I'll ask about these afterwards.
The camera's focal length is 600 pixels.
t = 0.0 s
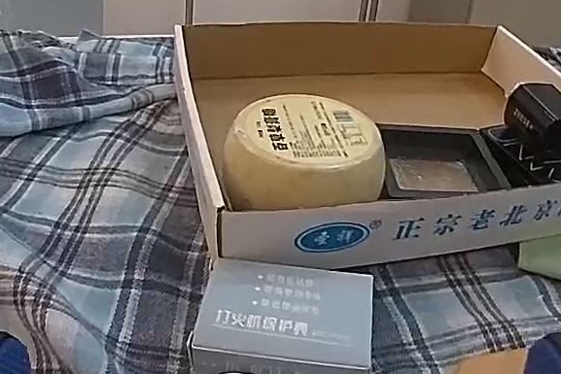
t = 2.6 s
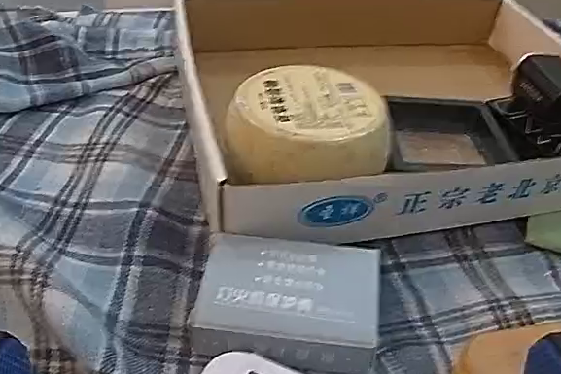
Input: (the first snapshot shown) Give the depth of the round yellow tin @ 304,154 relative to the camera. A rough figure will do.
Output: The camera is 247 mm from the round yellow tin @ 304,154.
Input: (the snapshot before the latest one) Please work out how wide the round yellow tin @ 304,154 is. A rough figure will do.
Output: 70 mm wide.
